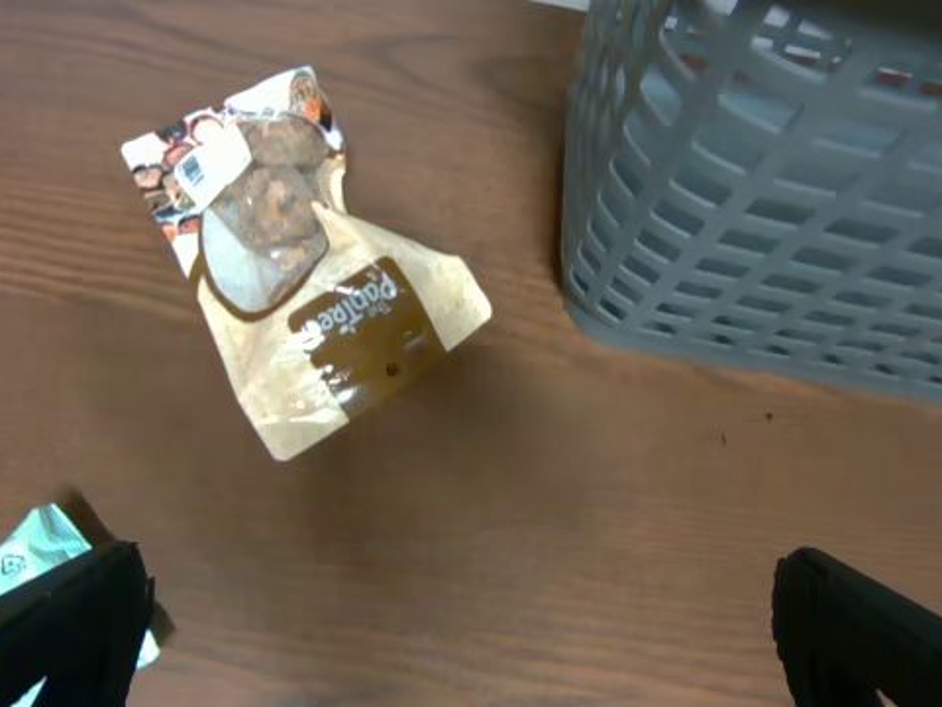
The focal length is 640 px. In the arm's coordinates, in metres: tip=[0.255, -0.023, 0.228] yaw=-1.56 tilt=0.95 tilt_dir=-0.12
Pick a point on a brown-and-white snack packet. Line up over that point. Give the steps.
Brown-and-white snack packet: at (338, 305)
Where the gripper would land: (370, 653)
Error right in the image ≈ -0.031 m
Error up in the image ≈ 0.170 m
Image right, in the arm's axes = (cos(yaw), sin(yaw)) = (cos(-1.56), sin(-1.56)) = (0.011, -1.000)
Image up, in the arm's axes = (-sin(yaw), cos(yaw)) = (1.000, 0.011)
Move = error right * image right + error up * image up = -0.031 * (0.011, -1.000) + 0.170 * (1.000, 0.011) = (0.170, 0.033) m
New position = tip + move = (0.255, -0.023) + (0.170, 0.033) = (0.425, 0.010) m
Distance to move = sqrt(0.170^2 + 0.033^2) = 0.173 m
Lined up before moving (within 0.02 m)? 0.173 >= 0.02, so no
